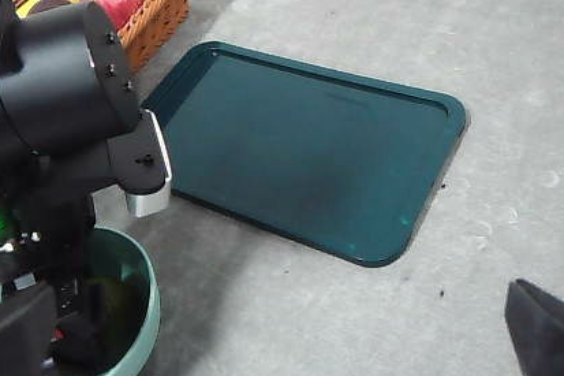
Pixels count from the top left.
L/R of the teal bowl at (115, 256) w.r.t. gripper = Left
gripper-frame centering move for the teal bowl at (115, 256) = 108 millimeters left, 136 millimeters down
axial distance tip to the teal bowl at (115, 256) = 246 millimeters
